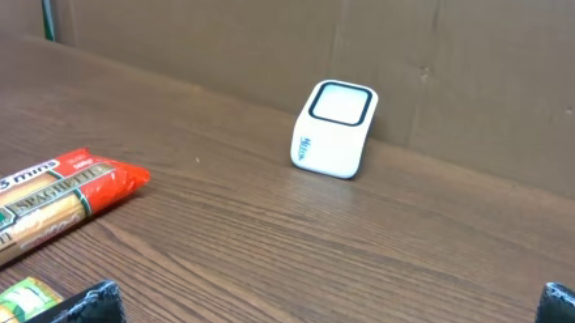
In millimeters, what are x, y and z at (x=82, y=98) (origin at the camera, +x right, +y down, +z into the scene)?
(-312, -97, 680)

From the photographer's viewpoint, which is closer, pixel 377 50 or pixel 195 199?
pixel 195 199

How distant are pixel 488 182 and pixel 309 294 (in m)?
0.339

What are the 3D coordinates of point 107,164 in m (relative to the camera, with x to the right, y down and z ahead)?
(-0.176, 0.002, 0.437)

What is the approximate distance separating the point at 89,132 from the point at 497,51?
1.787ft

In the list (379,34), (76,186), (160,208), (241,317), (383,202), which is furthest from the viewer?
(379,34)

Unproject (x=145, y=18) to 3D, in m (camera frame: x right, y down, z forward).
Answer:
(-0.269, -0.273, 0.831)

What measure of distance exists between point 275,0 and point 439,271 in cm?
48.3

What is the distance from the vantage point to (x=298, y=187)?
50.3 cm

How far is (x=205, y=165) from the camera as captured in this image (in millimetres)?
529

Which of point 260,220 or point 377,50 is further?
point 377,50

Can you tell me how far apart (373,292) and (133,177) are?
0.257m

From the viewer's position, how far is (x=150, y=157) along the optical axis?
534 millimetres

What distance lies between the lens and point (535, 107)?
0.525 m

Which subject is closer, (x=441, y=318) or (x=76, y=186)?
(x=441, y=318)

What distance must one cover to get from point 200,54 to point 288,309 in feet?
1.874

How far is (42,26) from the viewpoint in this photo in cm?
101.7

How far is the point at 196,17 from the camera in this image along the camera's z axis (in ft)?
2.506

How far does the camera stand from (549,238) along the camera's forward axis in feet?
1.480

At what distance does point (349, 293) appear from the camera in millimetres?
356

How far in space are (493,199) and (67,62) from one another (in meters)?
0.787

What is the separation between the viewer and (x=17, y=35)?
3.159ft

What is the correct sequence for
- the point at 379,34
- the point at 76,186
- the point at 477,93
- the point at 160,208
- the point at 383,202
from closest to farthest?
the point at 76,186, the point at 160,208, the point at 383,202, the point at 477,93, the point at 379,34
